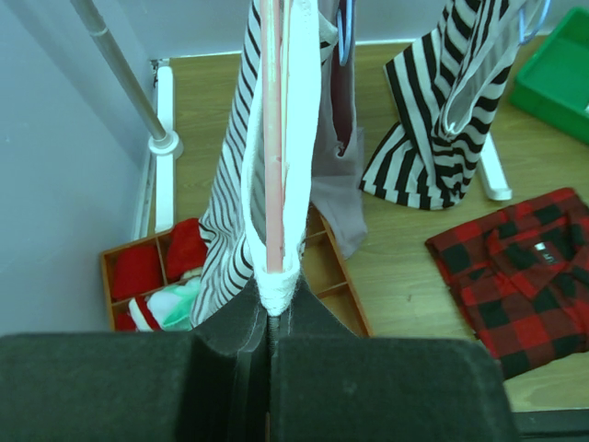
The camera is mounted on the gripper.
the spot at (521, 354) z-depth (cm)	49.0
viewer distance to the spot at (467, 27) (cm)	55.3
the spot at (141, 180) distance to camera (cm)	68.3
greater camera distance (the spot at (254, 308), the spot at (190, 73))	spot at (190, 73)
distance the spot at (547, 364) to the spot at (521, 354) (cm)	4.4
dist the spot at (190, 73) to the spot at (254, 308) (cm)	76.6
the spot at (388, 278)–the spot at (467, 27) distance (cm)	40.9
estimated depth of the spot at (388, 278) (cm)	56.5
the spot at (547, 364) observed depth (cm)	49.7
